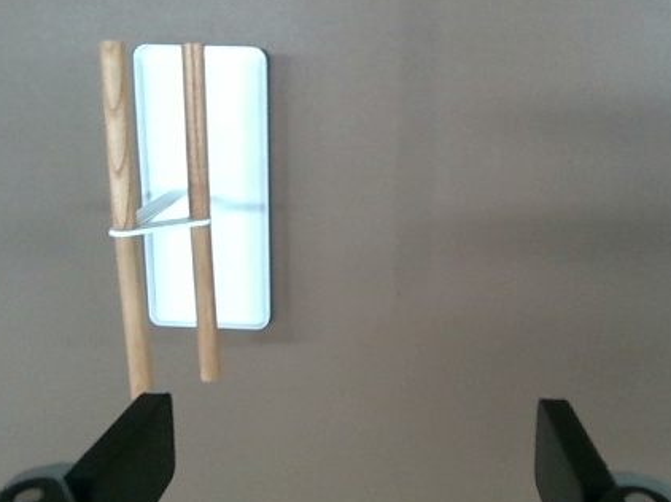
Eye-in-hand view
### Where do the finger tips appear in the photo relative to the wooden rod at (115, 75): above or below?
Below

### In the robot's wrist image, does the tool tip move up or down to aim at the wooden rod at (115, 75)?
Up

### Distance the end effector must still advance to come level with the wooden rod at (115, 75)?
~22 cm

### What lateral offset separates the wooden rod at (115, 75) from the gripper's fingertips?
Left: 16 cm

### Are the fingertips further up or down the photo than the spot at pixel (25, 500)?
Up

